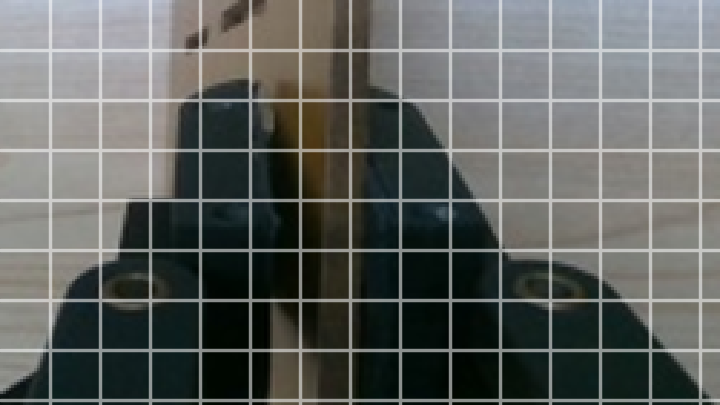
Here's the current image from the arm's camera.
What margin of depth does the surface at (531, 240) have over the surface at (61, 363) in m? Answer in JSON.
{"value_m": 0.145}
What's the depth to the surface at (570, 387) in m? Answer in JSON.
{"value_m": 0.065}
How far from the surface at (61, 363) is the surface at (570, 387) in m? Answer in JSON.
{"value_m": 0.036}
